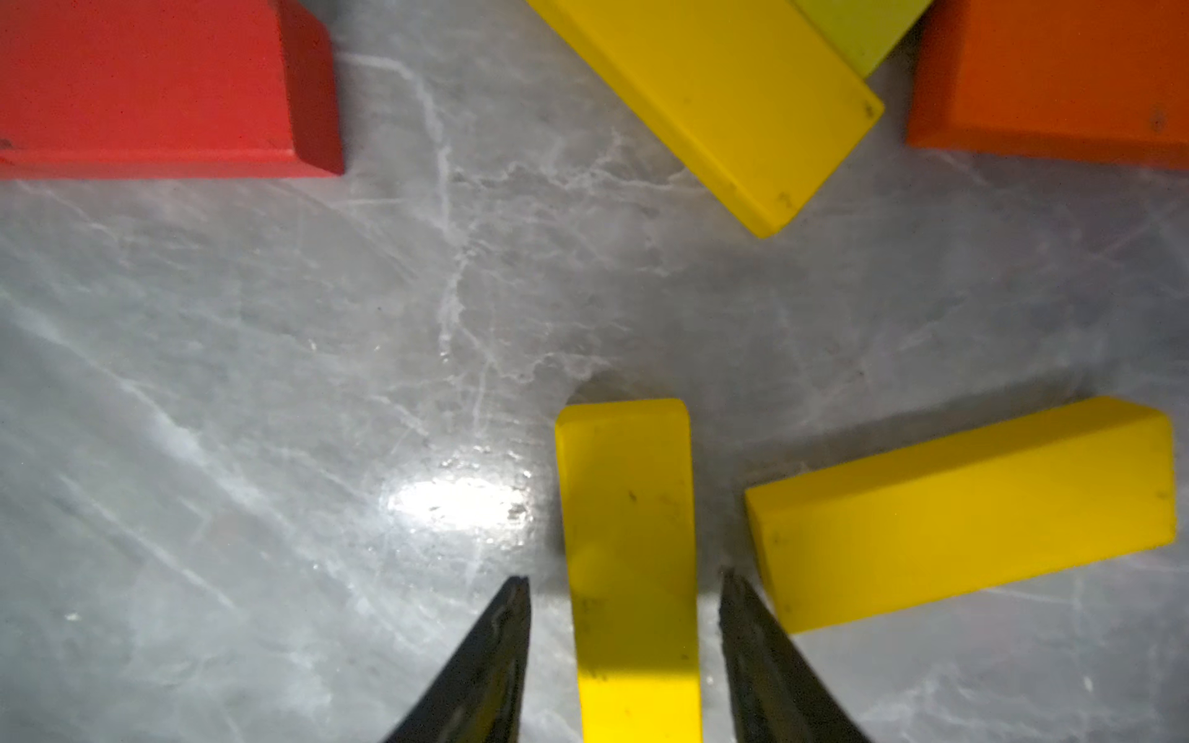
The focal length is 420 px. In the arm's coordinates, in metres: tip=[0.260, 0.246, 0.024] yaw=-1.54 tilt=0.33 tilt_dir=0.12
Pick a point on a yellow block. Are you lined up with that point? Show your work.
Yellow block: at (627, 515)
Going straight down, the gripper lands at: (609, 596)
Gap right in the image ≈ 0.005 m
Gap up in the image ≈ 0.019 m
Image right, in the arm's axes = (cos(yaw), sin(yaw)) = (cos(-1.54), sin(-1.54)) = (0.031, -1.000)
Image up, in the arm's axes = (-sin(yaw), cos(yaw)) = (1.000, 0.031)
Move = gap right × image right + gap up × image up = 0.005 × (0.031, -1.000) + 0.019 × (1.000, 0.031) = (0.019, -0.004) m
New position = tip + move = (0.260, 0.246) + (0.019, -0.004) = (0.279, 0.242) m
Length of the move = √(0.019² + (-0.004)²) = 0.019 m
Lined up (within 0.02 m)? 0.019 < 0.02, so yes
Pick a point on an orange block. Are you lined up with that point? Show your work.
Orange block: at (1054, 77)
Going straight down, the gripper lands at: (609, 596)
Gap right in the image ≈ 0.084 m
Gap up in the image ≈ 0.103 m
Image right, in the arm's axes = (cos(yaw), sin(yaw)) = (cos(-1.54), sin(-1.54)) = (0.031, -1.000)
Image up, in the arm's axes = (-sin(yaw), cos(yaw)) = (1.000, 0.031)
Move = gap right × image right + gap up × image up = 0.084 × (0.031, -1.000) + 0.103 × (1.000, 0.031) = (0.106, -0.081) m
New position = tip + move = (0.260, 0.246) + (0.106, -0.081) = (0.366, 0.165) m
Length of the move = √(0.106² + (-0.081)²) = 0.133 m
Lined up (within 0.02 m)? 0.133 ≥ 0.02, so no
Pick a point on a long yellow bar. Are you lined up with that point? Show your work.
Long yellow bar: at (720, 109)
Going straight down, the gripper lands at: (609, 596)
Gap right in the image ≈ 0.021 m
Gap up in the image ≈ 0.097 m
Image right, in the arm's axes = (cos(yaw), sin(yaw)) = (cos(-1.54), sin(-1.54)) = (0.031, -1.000)
Image up, in the arm's axes = (-sin(yaw), cos(yaw)) = (1.000, 0.031)
Move = gap right × image right + gap up × image up = 0.021 × (0.031, -1.000) + 0.097 × (1.000, 0.031) = (0.098, -0.018) m
New position = tip + move = (0.260, 0.246) + (0.098, -0.018) = (0.358, 0.228) m
Length of the move = √(0.098² + (-0.018)²) = 0.100 m
Lined up (within 0.02 m)? 0.100 ≥ 0.02, so no
